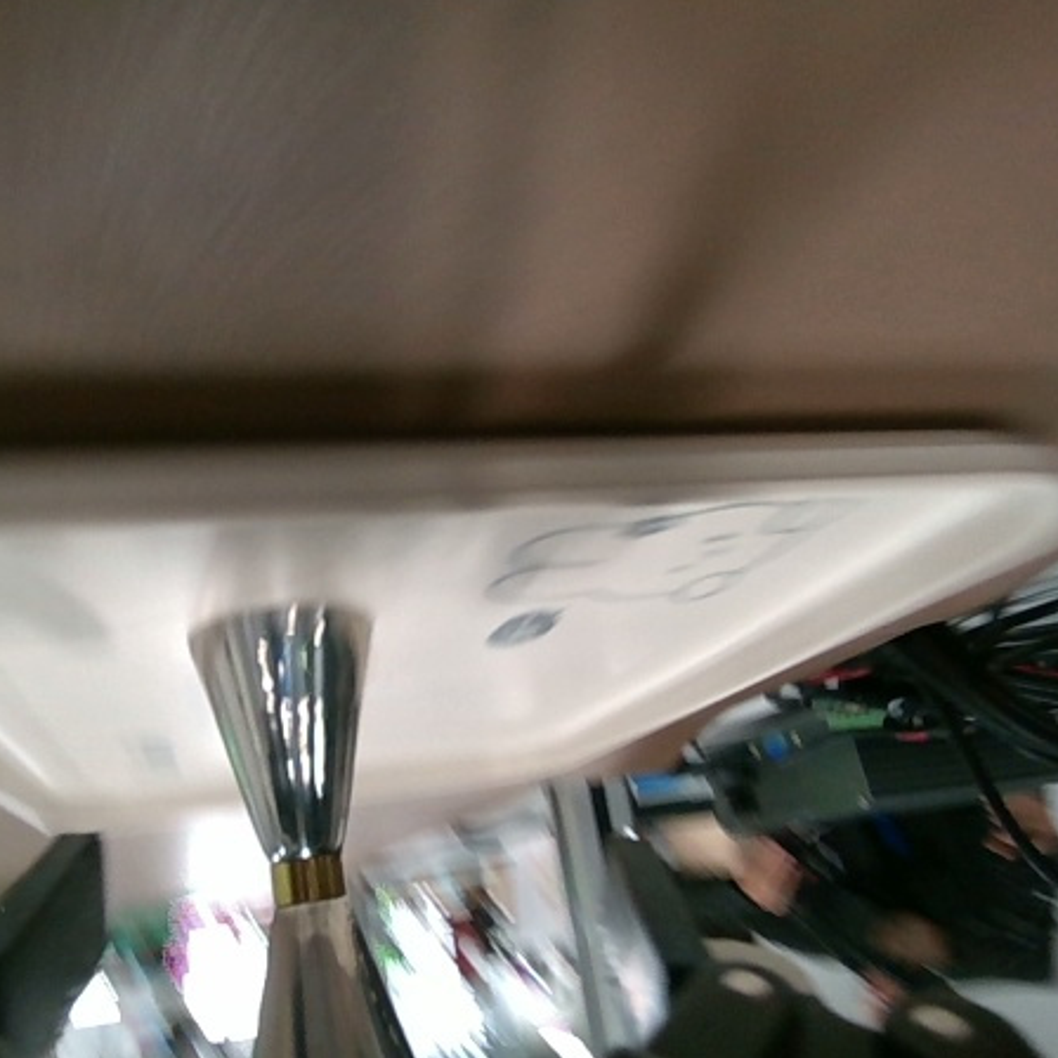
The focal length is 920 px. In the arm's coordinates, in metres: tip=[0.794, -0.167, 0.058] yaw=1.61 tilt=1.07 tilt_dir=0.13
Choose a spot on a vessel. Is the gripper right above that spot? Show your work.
Vessel: pixel (282, 730)
Spot straight below the gripper: (308, 590)
Gap right in the picture ≈ -0.011 m
Gap up in the picture ≈ -0.019 m
Picture right, in the arm's axes = (cos(yaw), sin(yaw)) = (cos(1.61), sin(1.61)) = (-0.039, 0.999)
Picture up, in the arm's axes = (-sin(yaw), cos(yaw)) = (-0.999, -0.039)
Move = gap right · picture right + gap up · picture up = -0.011 · (-0.039, 0.999) + (-0.019) · (-0.999, -0.039) = (0.019, -0.010) m
Goal = tip + move = (0.794, -0.167) + (0.019, -0.010) = (0.813, -0.177) m
Length of the move = √(0.019² + (-0.010)²) = 0.021 m
Lined up (within 0.02 m)? 0.021 ≥ 0.02, so no
